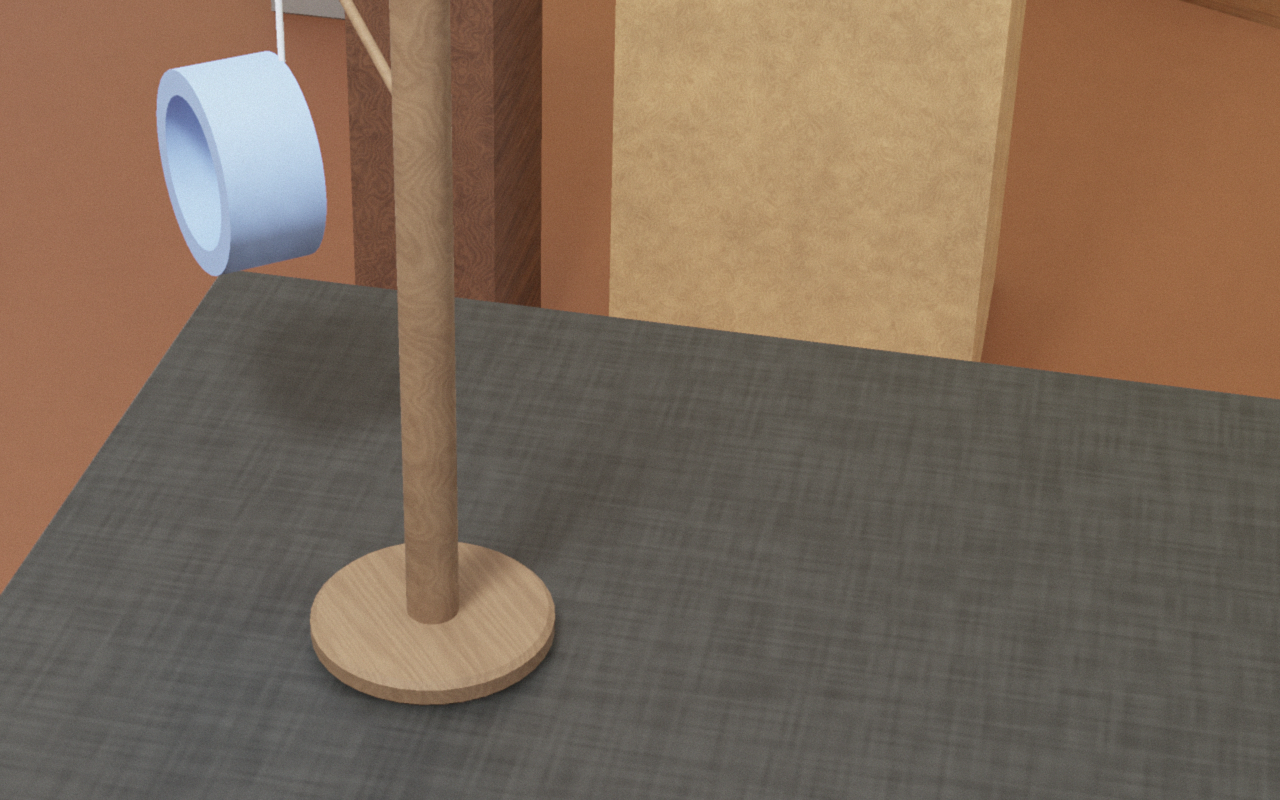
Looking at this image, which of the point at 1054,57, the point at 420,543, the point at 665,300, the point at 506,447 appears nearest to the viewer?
the point at 420,543

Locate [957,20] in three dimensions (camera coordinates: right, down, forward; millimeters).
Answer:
(274, -327, 2233)

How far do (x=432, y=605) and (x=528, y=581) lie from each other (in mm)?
57

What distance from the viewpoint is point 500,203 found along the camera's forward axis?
2.415 meters

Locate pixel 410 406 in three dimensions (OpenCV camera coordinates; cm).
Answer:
(-10.2, 0.3, 115.2)

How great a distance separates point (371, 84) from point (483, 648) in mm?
1228

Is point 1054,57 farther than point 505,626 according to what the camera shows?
Yes

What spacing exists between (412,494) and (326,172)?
193.3 centimetres

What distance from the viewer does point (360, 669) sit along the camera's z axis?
1.186m

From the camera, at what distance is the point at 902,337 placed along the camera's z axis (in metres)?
2.410

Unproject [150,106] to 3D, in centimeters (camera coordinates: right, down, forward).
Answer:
(-60.5, -36.3, 320.2)

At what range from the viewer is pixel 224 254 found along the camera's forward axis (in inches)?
48.23

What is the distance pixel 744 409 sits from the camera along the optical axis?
55.31 inches

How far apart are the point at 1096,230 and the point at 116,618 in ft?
6.384

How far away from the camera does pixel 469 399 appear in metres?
1.406

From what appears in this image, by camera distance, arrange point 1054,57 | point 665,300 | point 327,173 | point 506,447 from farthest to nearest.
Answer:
point 1054,57
point 327,173
point 665,300
point 506,447

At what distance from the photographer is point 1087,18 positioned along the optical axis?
3498mm

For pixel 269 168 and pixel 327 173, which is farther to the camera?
pixel 327 173

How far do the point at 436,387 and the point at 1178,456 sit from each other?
1.454 feet

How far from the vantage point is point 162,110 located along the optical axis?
126.1 centimetres

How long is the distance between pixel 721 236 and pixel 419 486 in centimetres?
124.5

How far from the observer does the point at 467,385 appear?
141.8 centimetres
